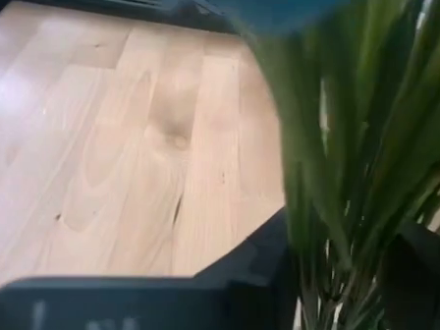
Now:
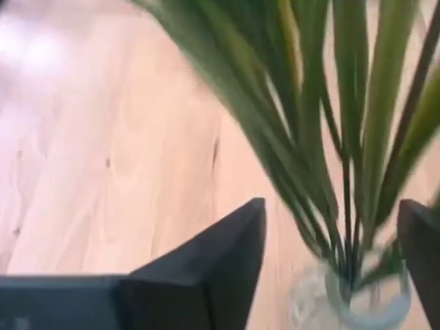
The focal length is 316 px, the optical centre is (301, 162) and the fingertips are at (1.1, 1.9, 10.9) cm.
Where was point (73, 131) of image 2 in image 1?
[24, 181]
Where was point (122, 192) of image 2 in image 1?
[70, 250]
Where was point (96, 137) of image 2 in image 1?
[50, 189]
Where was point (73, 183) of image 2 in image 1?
[13, 238]
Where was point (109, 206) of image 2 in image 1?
[53, 266]
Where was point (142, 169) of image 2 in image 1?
[97, 226]
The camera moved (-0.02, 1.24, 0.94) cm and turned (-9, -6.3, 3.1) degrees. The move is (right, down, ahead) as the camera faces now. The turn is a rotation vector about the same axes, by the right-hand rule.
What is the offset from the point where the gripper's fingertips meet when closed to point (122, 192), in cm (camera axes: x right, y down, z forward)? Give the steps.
In image 1: (70, 250)
Lens distortion: small, but the shift is too small to rely on once the turn is undone
Estimated depth ≈ 24.9 cm
Right of the camera = (x - centre x) × depth / focal length = (122 - 301) × 24.9 / 316 = -14.1 cm
Down from the camera = (y - centre y) × depth / focal length = (192 - 162) × 24.9 / 316 = 2.4 cm
Offset = (right, down, depth) - fingertips = (-14.1, 2.4, 24.9) - (1.1, 1.9, 10.9) = (-15.2, 0.5, 14.0) cm
Between the fingers? no
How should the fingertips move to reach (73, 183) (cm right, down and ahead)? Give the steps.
In image 1: (13, 238)
Lens distortion: small, but the shift is too small to rely on once the turn is undone
Estimated depth ≈ 24.8 cm
Right of the camera ≈ -18.1 cm
Down from the camera ≈ 1.6 cm
Offset = (right, down, depth) - fingertips = (-18.1, 1.6, 24.8) - (1.1, 1.9, 10.9) = (-19.2, -0.3, 13.9) cm
Between the fingers? no
